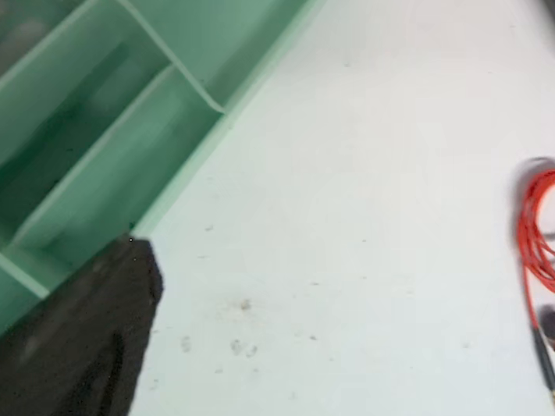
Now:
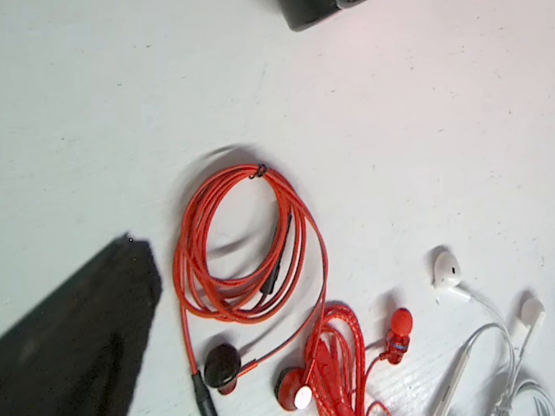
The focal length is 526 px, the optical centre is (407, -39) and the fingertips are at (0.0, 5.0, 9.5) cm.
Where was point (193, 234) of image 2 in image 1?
[528, 217]
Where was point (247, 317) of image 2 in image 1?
out of view
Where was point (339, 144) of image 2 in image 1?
out of view
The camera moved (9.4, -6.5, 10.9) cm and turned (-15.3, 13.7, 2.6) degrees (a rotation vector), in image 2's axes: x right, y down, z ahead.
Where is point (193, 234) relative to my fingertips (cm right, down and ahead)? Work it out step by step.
In image 1: (528, 217)
Lens distortion: small
Corrected for the turn = (528, 217) rotated by (15.3, -13.7, -2.6) degrees = (402, 53)
Disparity in x = 402 - 193 = 209 px
Pixels from centre = 402 - 407 = -5 px
Depth = (focal length * move right - pixels from centre * move ahead) / disparity = (526 * 9.4 - (-5) * 10.9) / 209 = (4944.4 - (-54.5)) / 209 = 4998.9 / 209 = 23.9 cm
Right of the camera ≈ -9.7 cm
Down from the camera ≈ 11.6 cm
Offset = (right, down, depth) - fingertips = (-9.7, 11.6, 23.9) - (0.0, 5.0, 9.5) = (-9.7, 6.6, 14.4) cm
Between the fingers? no
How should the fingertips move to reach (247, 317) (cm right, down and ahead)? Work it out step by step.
In image 1: out of view, so can't triangulate
Depth ≈ 23.5 cm
Right of the camera ≈ -7.2 cm
Down from the camera ≈ 14.9 cm
Offset = (right, down, depth) - fingertips = (-7.2, 14.9, 23.5) - (0.0, 5.0, 9.5) = (-7.2, 9.9, 14.0) cm
Between the fingers? no
